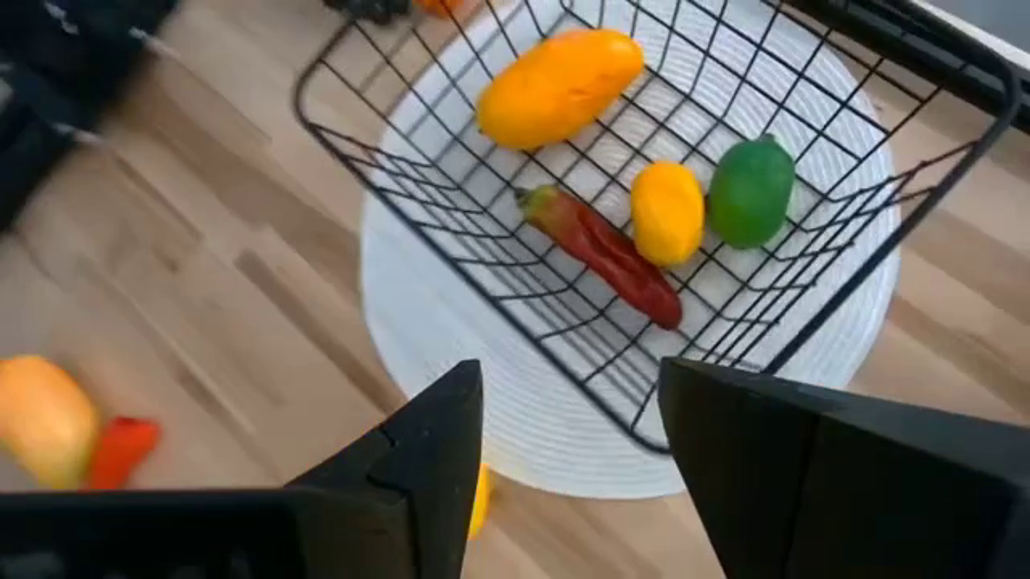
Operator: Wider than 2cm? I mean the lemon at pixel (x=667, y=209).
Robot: Yes
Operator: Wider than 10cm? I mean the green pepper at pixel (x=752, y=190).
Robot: No
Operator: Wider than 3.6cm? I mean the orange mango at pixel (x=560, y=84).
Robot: Yes
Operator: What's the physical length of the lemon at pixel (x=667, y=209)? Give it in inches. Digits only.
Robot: 2.6
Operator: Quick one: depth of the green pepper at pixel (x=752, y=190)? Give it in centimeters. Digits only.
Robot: 30.6
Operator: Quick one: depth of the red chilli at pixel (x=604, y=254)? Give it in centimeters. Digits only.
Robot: 33.4
